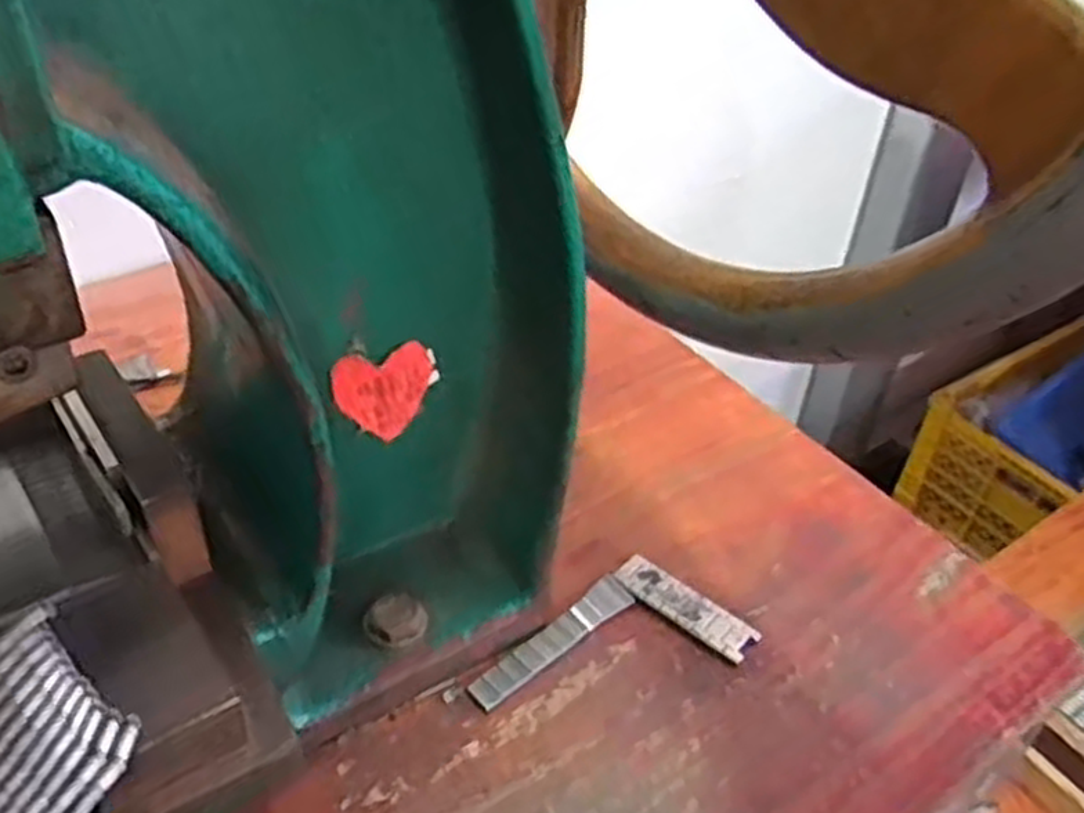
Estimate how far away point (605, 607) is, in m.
0.399
